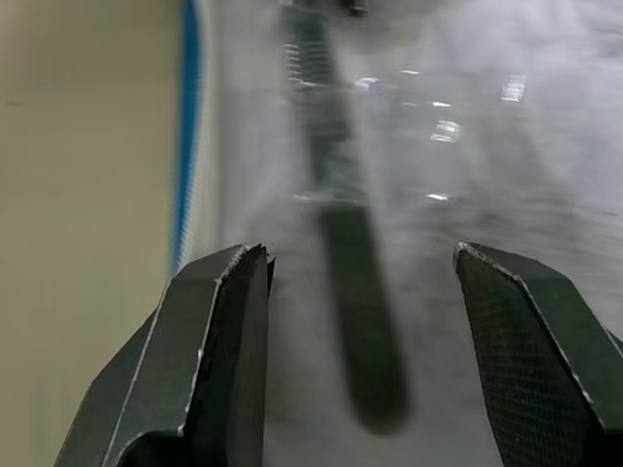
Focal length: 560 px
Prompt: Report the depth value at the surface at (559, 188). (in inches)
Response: 4.4

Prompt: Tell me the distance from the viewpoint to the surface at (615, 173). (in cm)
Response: 11.4

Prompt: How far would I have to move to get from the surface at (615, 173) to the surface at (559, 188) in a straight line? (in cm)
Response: 1.3

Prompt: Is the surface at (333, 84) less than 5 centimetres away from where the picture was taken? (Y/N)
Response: N

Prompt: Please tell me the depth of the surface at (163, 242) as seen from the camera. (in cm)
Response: 10.7

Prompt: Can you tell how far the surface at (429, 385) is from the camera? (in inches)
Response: 3.8

